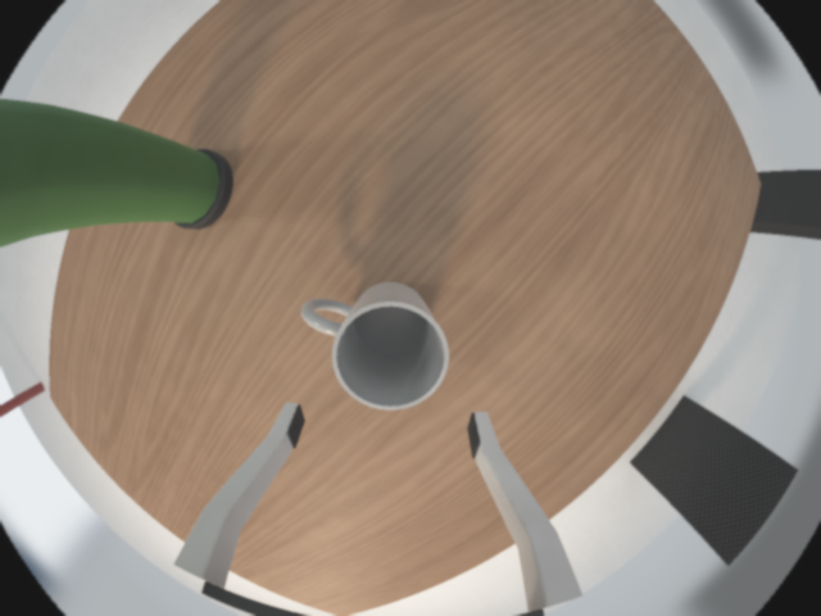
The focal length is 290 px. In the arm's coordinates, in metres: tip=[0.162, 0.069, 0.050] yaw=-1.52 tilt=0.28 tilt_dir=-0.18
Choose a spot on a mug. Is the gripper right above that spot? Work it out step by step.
Mug: pixel (384, 345)
Spot straight below the gripper: (386, 338)
Offset right in the picture ≈ -0.003 m
Offset up in the picture ≈ -0.009 m
Picture right, in the arm's axes = (cos(yaw), sin(yaw)) = (cos(-1.52), sin(-1.52)) = (0.051, -0.999)
Picture up, in the arm's axes = (-sin(yaw), cos(yaw)) = (0.999, 0.051)
Move = offset right × picture right + offset up × picture up = -0.003 × (0.051, -0.999) + (-0.009) × (0.999, 0.051) = (-0.009, 0.003) m
Goal = tip + move = (0.162, 0.069) + (-0.009, 0.003) = (0.153, 0.072) m
Distance to move = √((-0.009)² + 0.003²) = 0.009 m
Lined up (within 0.02 m)? 0.009 < 0.02, so yes
